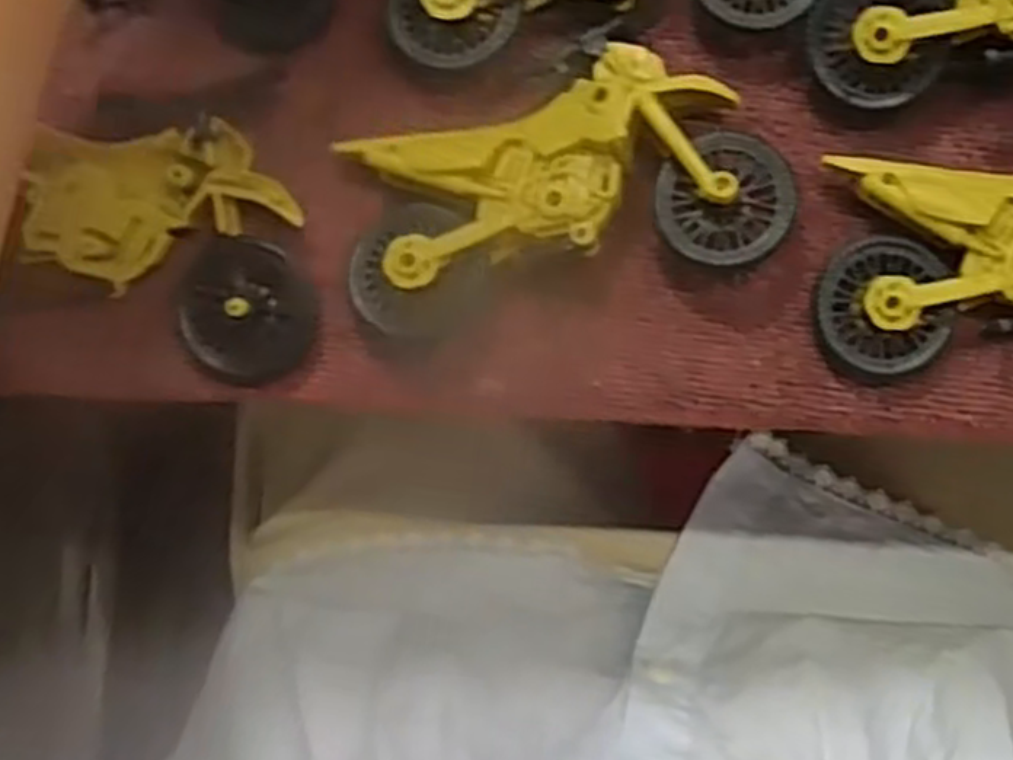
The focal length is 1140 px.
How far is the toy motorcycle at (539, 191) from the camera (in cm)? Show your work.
Edge pixels: (350, 279), (793, 182)
Actual span ~ 12.1 cm
Apparent span = sqrt((793 - 350)**2 + (279 - 182)**2) = 453 px
Depth = focal length * actual span / apparent span = 1140 * 12.1 / 453 = 30.5 cm
